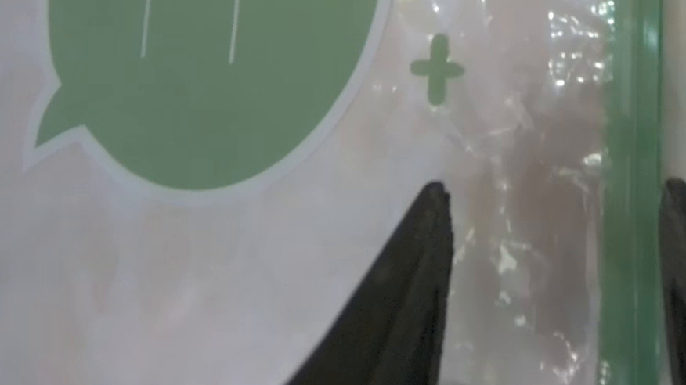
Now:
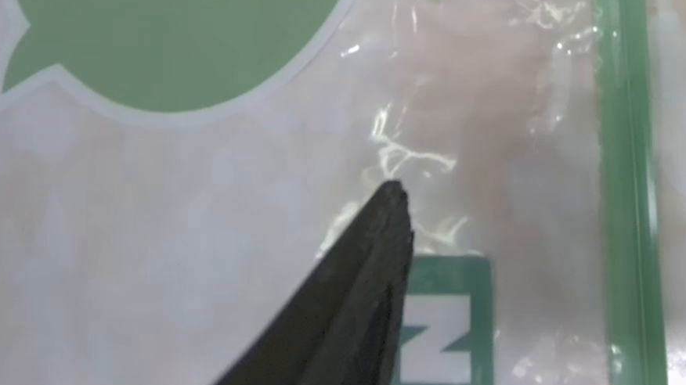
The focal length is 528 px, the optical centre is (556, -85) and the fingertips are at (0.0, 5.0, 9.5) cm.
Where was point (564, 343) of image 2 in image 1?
out of view
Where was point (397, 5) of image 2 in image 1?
[398, 107]
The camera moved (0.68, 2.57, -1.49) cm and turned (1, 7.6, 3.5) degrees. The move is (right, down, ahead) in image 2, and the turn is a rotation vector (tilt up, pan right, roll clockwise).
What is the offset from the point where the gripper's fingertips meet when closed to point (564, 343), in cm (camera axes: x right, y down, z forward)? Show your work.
In image 1: out of view, so can't triangulate
Estimated depth ≈ 11.4 cm
Right of the camera ≈ 0.2 cm
Down from the camera ≈ 8.7 cm
Offset = (right, down, depth) - fingertips = (0.2, 8.7, 11.4) - (0.0, 5.0, 9.5) = (0.2, 3.7, 1.9) cm
Would closing now pinch that exact spot? no
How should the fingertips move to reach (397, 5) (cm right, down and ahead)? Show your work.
In image 1: (398, 107)
Lens distortion: small
Without the rotation = (398, 107) rotated by (-1, -7.6, -3.5) degrees = (330, 139)
Parallax in y = 139 - 5 = 134 px
Pixels from centre = 139 - (-85) = 224 px
Depth = (focal length * move down - pixels from centre * move ahead) / parallax = (528 * 2.57 - 224 * (-1.49)) / 134 = (1356.96 - (-333.76)) / 134 = 1690.72 / 134 = 12.6 cm
Right of the camera = (x - centre x) * depth / focal length = (397 - 556) * 12.6 / 528 = -3.8 cm
Down from the camera = (y - centre y) * depth / focal length = (5 - (-85)) * 12.6 / 528 = 2.1 cm
Offset = (right, down, depth) - fingertips = (-3.8, 2.1, 12.6) - (0.0, 5.0, 9.5) = (-3.8, -2.9, 3.1) cm
Would closing now pinch that exact spot? no
